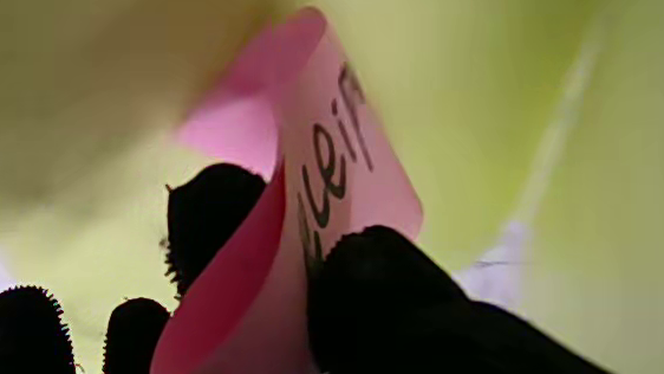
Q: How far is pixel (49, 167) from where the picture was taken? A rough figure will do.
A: About 158 millimetres
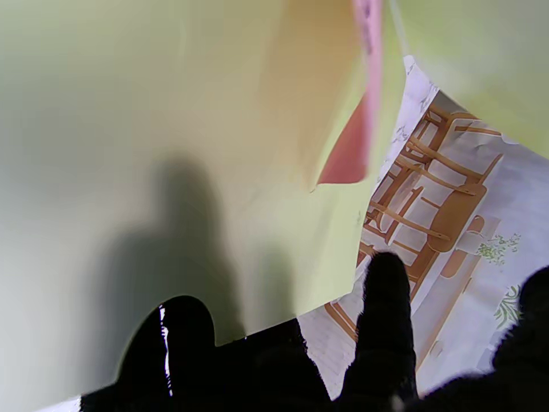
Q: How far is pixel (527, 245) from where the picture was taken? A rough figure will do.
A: About 536 millimetres
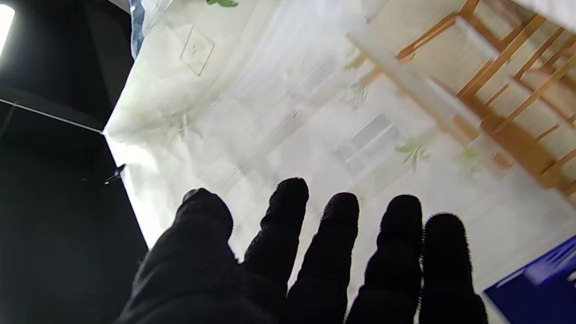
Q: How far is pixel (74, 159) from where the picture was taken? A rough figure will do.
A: About 3132 millimetres
